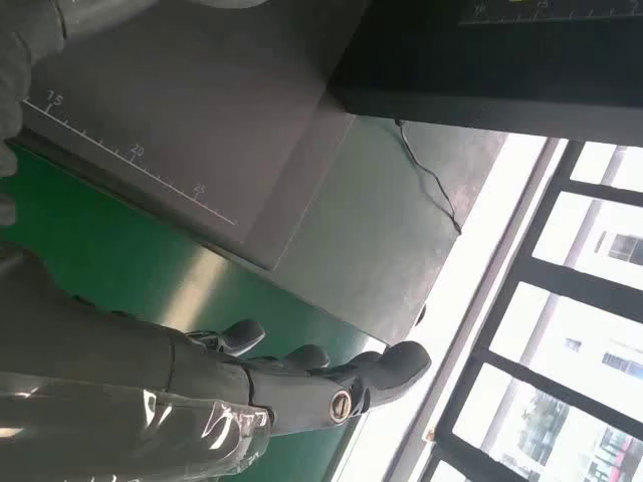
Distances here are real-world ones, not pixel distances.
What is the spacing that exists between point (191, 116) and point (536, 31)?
0.211 m

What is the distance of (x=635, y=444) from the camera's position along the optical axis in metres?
2.261

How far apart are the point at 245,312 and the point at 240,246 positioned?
13.1 cm

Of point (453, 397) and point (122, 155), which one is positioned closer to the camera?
point (122, 155)

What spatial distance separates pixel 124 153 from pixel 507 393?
2.880m

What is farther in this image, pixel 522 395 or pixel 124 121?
pixel 522 395

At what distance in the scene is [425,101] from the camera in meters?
0.291

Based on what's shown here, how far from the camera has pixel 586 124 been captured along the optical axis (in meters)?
0.234

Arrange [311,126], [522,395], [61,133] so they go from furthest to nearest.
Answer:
[522,395], [311,126], [61,133]

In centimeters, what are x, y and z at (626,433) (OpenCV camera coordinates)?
(161.9, 102.3, 229.8)

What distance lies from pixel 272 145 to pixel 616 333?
9.269 ft

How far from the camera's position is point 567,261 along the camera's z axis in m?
2.765

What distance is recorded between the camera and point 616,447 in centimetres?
229.6

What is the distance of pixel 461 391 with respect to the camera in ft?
8.925

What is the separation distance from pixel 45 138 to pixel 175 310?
20.1 centimetres

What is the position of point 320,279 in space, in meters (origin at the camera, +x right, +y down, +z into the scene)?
(-0.001, 0.042, 0.467)

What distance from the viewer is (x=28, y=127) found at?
0.213m

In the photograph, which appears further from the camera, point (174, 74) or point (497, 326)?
point (497, 326)

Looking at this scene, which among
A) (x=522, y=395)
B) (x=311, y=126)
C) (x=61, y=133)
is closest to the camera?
(x=61, y=133)

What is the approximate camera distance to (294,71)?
31.7 centimetres

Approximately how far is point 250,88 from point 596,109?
20.6cm

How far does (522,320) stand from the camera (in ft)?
8.991

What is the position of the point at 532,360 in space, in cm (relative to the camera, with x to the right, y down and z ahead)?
(128.7, 73.2, 263.9)
